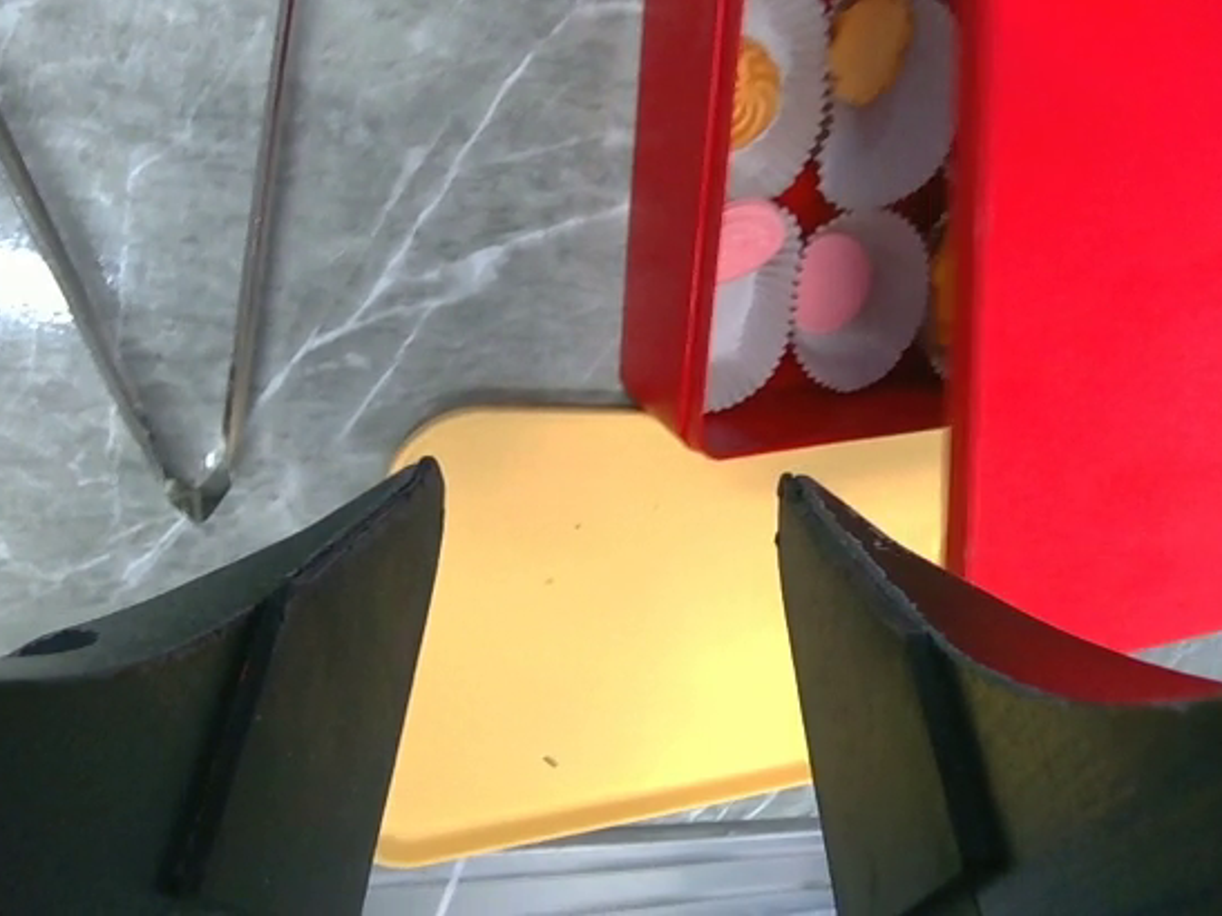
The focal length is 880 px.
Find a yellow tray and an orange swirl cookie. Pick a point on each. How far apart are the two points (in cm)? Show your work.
Yellow tray: pixel (608, 680), depth: about 40.9 cm
Orange swirl cookie: pixel (758, 77), depth: about 31.2 cm
Gap across the image: about 25.5 cm
Depth gap = 40.9 - 31.2 = 9.7 cm
Straight-line distance = sqrt(gap across the image^2 + depth gap^2) = sqrt(25.5^2 + 9.7^2) = 27.3 cm
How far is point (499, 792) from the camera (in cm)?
40.7
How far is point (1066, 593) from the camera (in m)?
0.243
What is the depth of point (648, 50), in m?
0.305
